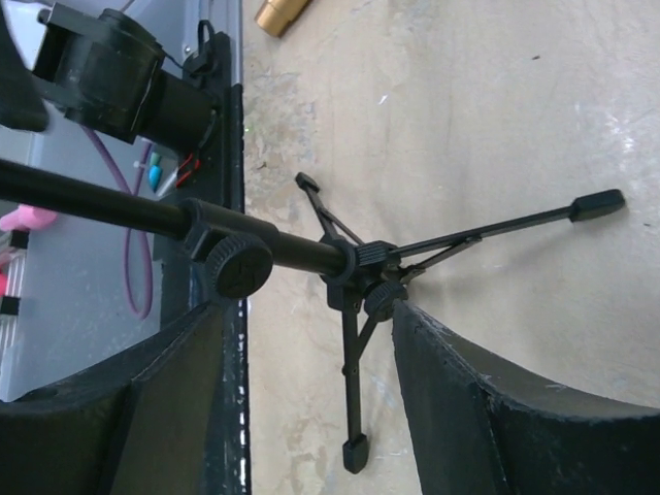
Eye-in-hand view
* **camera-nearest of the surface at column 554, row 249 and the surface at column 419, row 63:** surface at column 554, row 249
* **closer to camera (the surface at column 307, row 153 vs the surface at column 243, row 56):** surface at column 307, row 153
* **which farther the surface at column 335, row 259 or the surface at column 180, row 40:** surface at column 180, row 40
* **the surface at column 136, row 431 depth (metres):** 0.074
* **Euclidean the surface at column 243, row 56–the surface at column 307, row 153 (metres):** 0.156
